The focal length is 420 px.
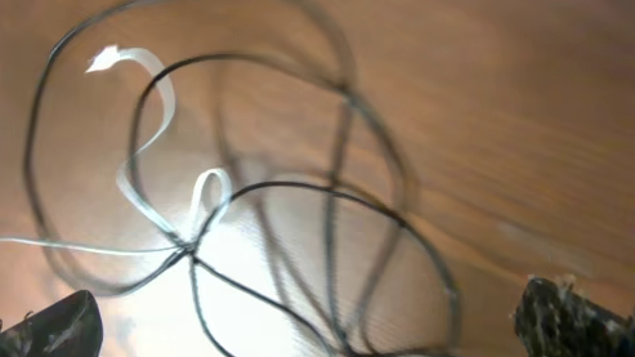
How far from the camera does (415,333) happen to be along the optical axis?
0.38 metres

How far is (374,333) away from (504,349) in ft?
0.36

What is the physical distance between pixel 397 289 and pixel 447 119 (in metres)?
0.16

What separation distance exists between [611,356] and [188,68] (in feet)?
1.27

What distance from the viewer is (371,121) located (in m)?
0.37

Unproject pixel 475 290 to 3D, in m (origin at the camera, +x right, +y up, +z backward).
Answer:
(0.137, -0.097, -0.369)

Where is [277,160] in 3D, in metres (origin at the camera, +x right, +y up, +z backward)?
(-0.037, 0.017, -0.384)

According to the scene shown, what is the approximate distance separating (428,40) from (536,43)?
8.7cm

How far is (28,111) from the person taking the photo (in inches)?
16.31

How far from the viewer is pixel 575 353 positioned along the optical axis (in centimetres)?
7.3

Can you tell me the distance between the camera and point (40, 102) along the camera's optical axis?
0.41 meters

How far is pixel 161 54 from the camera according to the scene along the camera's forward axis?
39.2 centimetres

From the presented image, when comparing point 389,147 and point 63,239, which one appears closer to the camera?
point 389,147

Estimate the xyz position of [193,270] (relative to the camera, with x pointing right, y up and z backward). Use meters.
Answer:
(-0.120, -0.089, -0.401)

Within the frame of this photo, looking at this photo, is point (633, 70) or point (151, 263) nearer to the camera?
point (633, 70)

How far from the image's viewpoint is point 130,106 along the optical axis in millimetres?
399

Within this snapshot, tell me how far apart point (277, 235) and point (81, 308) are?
301 mm

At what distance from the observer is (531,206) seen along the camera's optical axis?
358mm

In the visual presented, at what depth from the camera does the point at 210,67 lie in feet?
1.27

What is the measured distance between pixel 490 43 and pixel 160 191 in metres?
0.33

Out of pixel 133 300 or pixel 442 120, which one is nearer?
pixel 442 120
